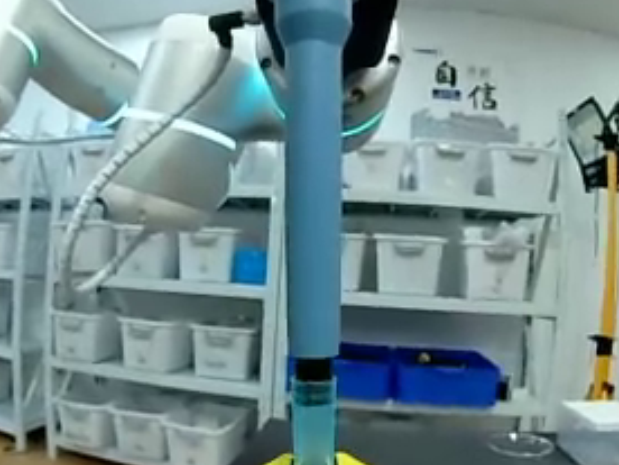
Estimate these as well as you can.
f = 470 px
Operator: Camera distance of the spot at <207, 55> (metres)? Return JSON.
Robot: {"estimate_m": 0.381}
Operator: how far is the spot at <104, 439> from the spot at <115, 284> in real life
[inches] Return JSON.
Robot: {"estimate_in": 29.1}
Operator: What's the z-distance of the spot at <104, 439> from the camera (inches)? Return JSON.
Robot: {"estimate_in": 75.7}
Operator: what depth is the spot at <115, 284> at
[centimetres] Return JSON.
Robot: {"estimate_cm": 203.6}
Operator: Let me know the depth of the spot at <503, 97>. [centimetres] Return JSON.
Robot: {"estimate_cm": 239.3}
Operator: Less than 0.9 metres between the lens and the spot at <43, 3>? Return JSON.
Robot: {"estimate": true}
